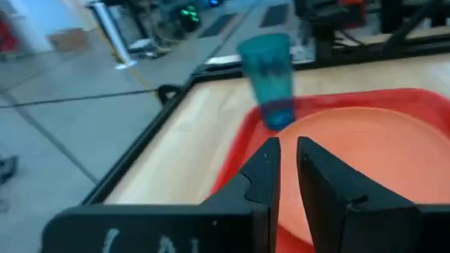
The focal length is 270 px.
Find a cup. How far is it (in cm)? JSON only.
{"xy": [264, 50], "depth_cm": 41.6}
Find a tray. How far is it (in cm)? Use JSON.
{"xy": [418, 103], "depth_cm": 46.2}
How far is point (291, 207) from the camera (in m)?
0.349
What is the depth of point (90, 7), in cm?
368.5
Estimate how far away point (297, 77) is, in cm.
67.1
